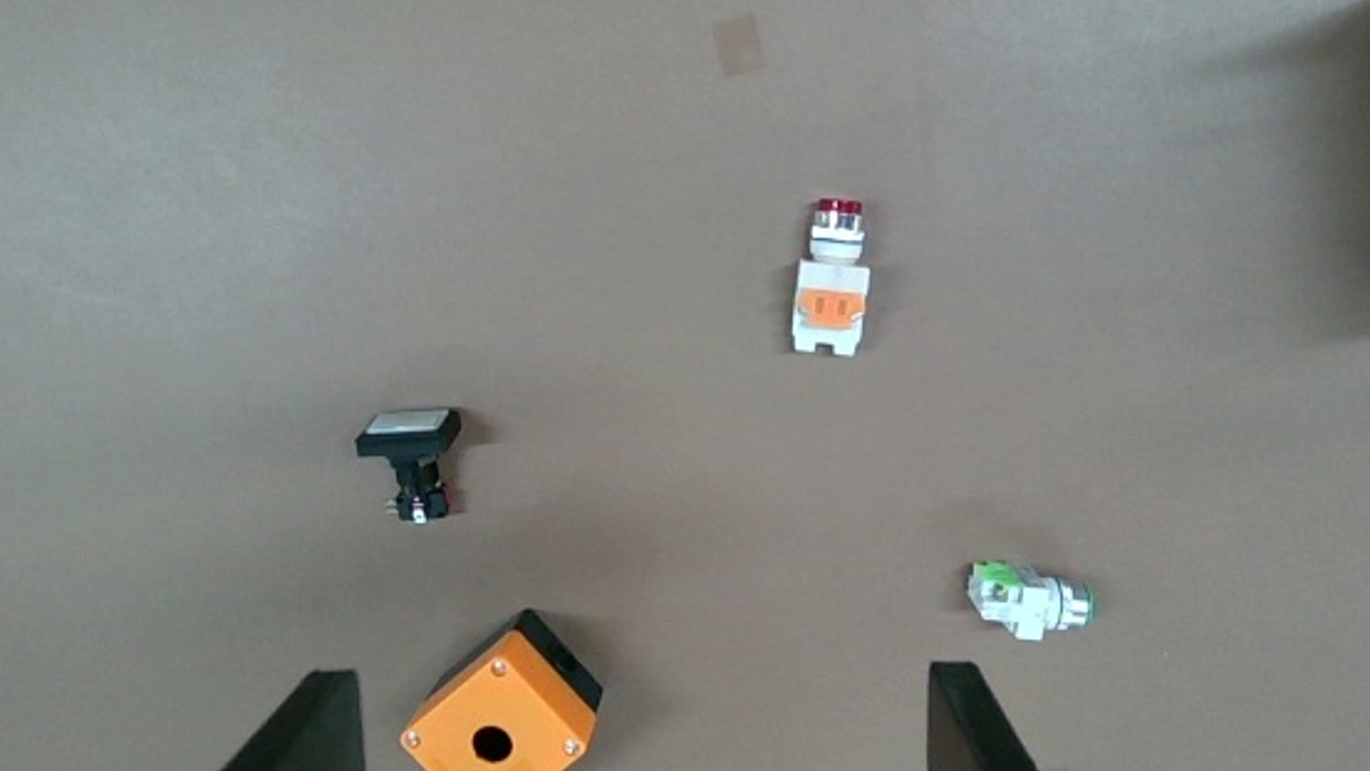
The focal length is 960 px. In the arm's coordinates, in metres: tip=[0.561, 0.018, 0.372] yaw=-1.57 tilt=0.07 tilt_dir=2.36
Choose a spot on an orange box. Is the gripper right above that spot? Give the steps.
Orange box: pixel (501, 725)
Going straight down, the gripper lands at: (729, 341)
Error right in the image ≈ -0.120 m
Error up in the image ≈ -0.193 m
Image right, in the arm's axes = (cos(yaw), sin(yaw)) = (cos(-1.57), sin(-1.57)) = (0.001, -1.000)
Image up, in the arm's axes = (-sin(yaw), cos(yaw)) = (1.000, 0.001)
Move = error right · image right + error up · image up = -0.120 · (0.001, -1.000) + (-0.193) · (1.000, 0.001) = (-0.193, 0.120) m
Target = tip + move = (0.561, 0.018) + (-0.193, 0.120) = (0.368, 0.138) m
Distance to move = √((-0.193)² + 0.120²) = 0.227 m
Lined up (within 0.02 m)? 0.227 ≥ 0.02, so no
